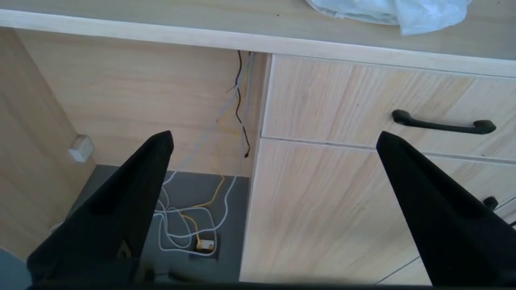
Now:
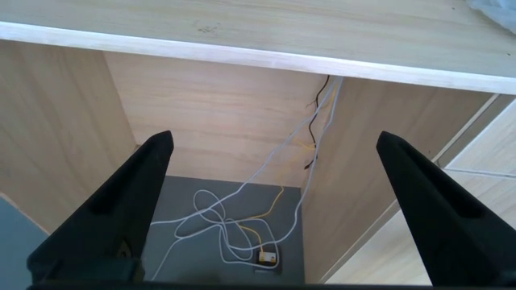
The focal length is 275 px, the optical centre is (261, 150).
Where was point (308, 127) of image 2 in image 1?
[235, 114]
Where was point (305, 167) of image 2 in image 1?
[245, 156]
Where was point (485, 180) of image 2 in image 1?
[289, 146]
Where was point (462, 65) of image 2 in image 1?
[168, 18]
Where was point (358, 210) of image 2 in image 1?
[249, 191]
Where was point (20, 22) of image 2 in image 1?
out of view
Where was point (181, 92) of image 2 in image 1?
[107, 79]
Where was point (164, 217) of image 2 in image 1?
hidden
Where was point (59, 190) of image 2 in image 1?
out of view
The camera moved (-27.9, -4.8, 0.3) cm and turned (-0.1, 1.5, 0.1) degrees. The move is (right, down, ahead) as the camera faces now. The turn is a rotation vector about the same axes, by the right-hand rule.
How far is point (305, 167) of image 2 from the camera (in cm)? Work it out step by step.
Same point in image 1: (245, 156)
Lens distortion: small
Corrected for the turn = (245, 156) rotated by (0.1, -1.5, -0.1) degrees = (238, 156)
Disparity in x = 238 - 305 = -67 px
Pixels from centre = 238 - 261 = -23 px
Depth = (focal length · move right - pixels from centre · move ahead) / disparity = (275 · (-27.9) - (-23) · 0.3) / (-67) = (-7672.5 - (-6.9)) / (-67) = -7665.6 / (-67) = 114.4 cm
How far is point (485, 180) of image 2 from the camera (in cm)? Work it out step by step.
Same point in image 1: (289, 146)
Lens distortion: small
Corrected for the turn = (289, 146) rotated by (0.1, -1.5, -0.1) degrees = (282, 145)
Disparity in x = 282 - 485 = -203 px
Pixels from centre = 282 - 261 = 21 px
Depth = (focal length · move right - pixels from centre · move ahead) / disparity = (275 · (-27.9) - 21 · 0.3) / (-203) = (-7672.5 - 6.3) / (-203) = -7678.8 / (-203) = 37.8 cm
